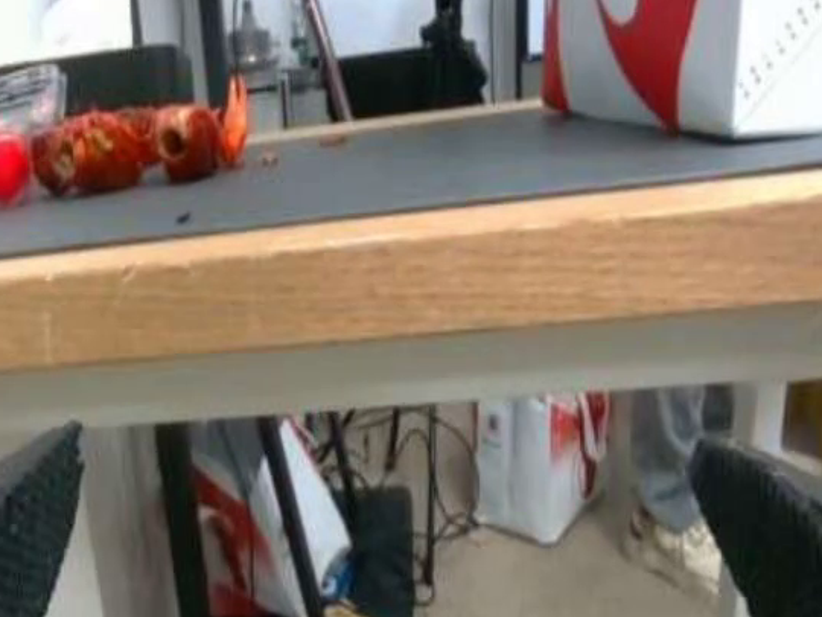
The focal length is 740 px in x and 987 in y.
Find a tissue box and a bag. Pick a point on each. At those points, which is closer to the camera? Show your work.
Tissue box: pixel (732, 0), depth ≈ 25.0 cm
Bag: pixel (541, 442), depth ≈ 158.7 cm
Depths: 25.0 < 158.7
Closer: tissue box
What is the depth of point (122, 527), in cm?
115.2
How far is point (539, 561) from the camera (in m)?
1.587
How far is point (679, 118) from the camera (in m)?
0.294
